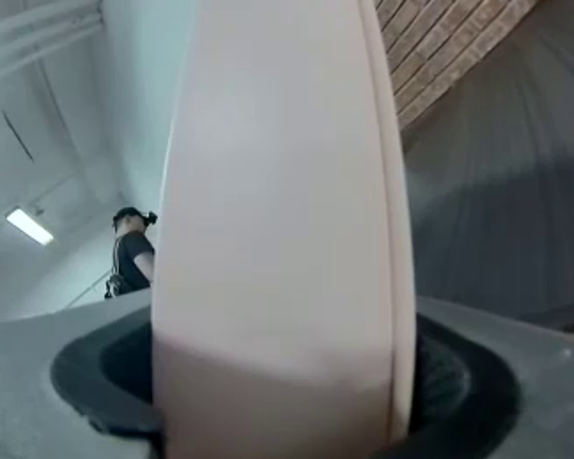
> Where along the depth axis is the surface at column 505, row 11, counting from the camera, in cm? Just the number.
46.2
> Say the depth of the surface at column 165, row 350. Report lengths in cm. Just the number.
7.5
> Depth order question: does the surface at column 93, row 236 come after the surface at column 156, row 36 going away from the camera? Yes or no?
yes
> Between the surface at column 206, row 13 and the surface at column 133, row 2, what's closest to the camera?
surface at column 206, row 13
